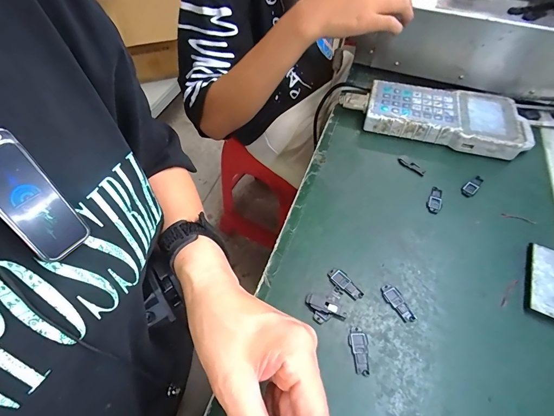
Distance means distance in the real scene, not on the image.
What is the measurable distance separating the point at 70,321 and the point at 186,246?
9.7cm

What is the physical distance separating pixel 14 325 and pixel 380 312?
280mm

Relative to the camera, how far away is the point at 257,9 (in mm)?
540

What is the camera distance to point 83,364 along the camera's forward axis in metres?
0.18

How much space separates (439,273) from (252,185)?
105.3 centimetres

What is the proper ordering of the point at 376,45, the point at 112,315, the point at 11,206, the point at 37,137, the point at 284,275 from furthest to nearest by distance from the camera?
the point at 376,45
the point at 284,275
the point at 112,315
the point at 37,137
the point at 11,206

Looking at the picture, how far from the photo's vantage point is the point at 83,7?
0.22m

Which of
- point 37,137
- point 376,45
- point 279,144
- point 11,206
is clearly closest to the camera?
point 11,206

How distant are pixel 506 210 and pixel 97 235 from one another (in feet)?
1.40

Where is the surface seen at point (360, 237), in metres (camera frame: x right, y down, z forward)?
(0.096, 0.034, 0.368)

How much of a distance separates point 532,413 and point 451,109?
0.36 metres

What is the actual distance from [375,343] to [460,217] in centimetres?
19.2

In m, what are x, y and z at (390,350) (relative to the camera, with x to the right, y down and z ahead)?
(0.103, 0.129, 0.290)

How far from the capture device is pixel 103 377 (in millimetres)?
199

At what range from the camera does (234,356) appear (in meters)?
0.19

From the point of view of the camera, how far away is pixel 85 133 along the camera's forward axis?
20.0cm

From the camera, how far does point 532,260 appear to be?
333 mm

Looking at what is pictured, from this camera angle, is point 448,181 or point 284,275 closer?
point 284,275

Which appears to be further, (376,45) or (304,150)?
(304,150)

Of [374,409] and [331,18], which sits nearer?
[374,409]

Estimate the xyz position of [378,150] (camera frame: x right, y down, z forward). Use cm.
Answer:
(14.2, -8.1, 44.4)

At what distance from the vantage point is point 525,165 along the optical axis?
42.9cm

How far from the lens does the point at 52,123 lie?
18.1cm
